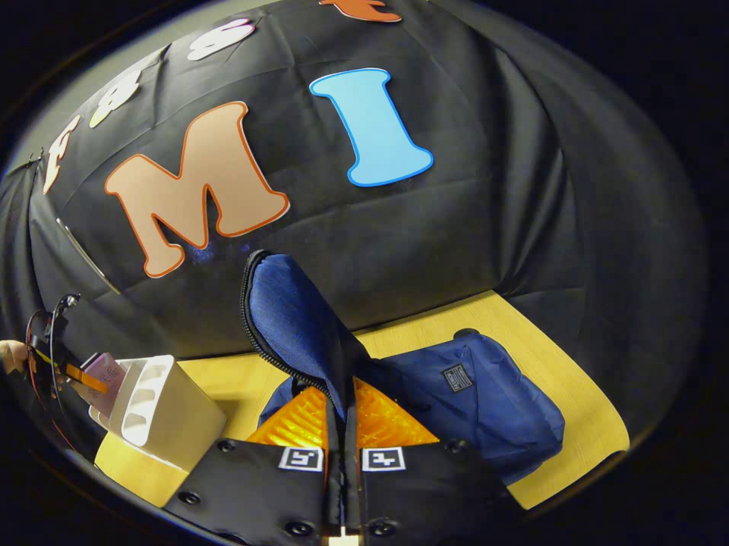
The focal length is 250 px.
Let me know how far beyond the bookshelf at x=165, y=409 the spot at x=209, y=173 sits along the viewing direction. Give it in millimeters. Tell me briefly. Roughly 126mm farther from the camera.
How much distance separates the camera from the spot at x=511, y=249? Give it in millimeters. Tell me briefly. Somewhere near 488mm.
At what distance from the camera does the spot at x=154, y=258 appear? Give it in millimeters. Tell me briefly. 386mm from the camera.
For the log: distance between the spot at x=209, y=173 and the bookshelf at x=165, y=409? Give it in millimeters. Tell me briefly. Around 461mm.
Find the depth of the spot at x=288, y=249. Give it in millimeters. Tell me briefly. Around 437mm.
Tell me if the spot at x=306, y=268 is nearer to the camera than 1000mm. Yes.
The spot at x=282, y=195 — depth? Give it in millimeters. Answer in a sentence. I'd estimate 387mm.
